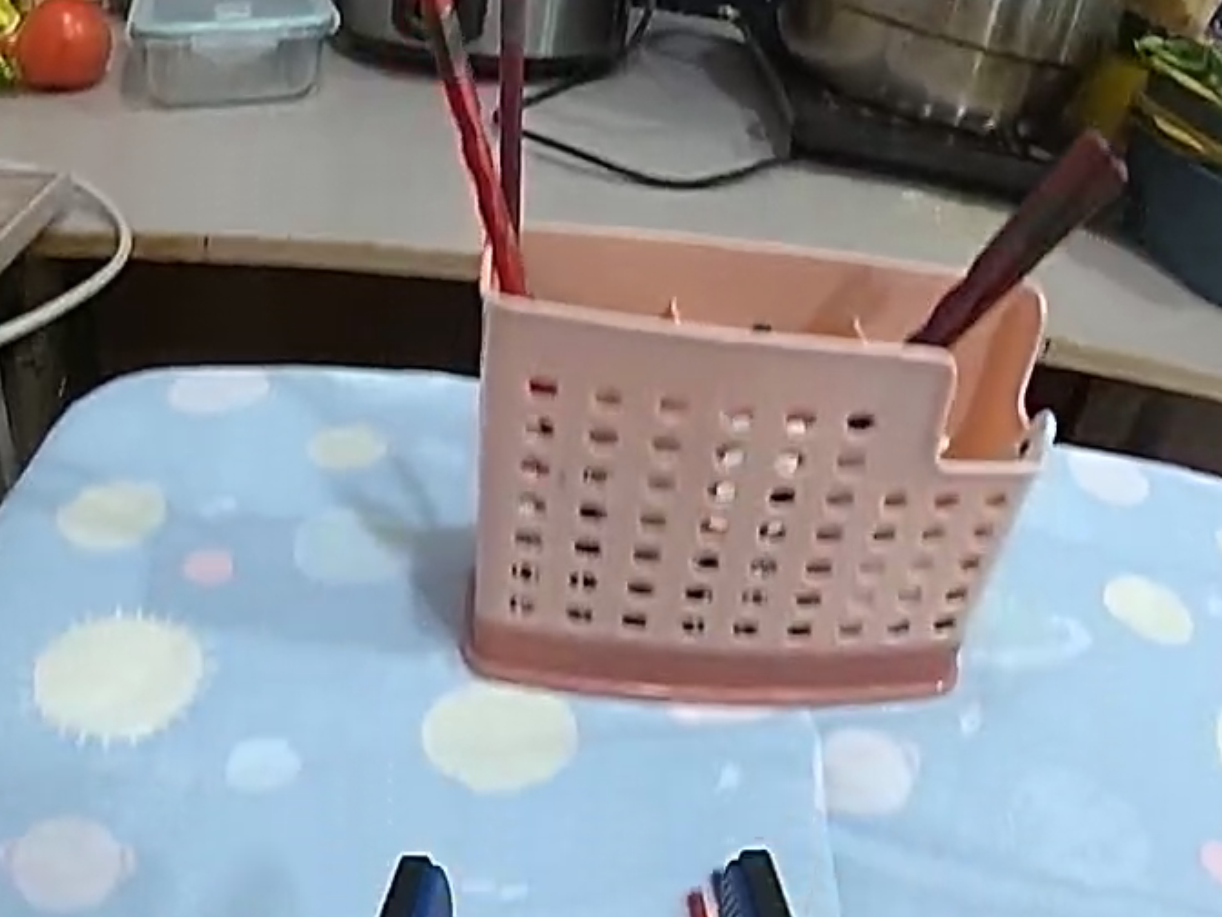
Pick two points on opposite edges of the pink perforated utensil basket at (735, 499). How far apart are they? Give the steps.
Actual span ≈ 15.7 cm
Opposite edges: (742, 702), (774, 247)
Span in pixels = √((774 − 742)² + (702 − 247)²) = 456 px
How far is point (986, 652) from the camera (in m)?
0.425
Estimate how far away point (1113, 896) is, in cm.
33.7
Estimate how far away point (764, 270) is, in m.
0.353
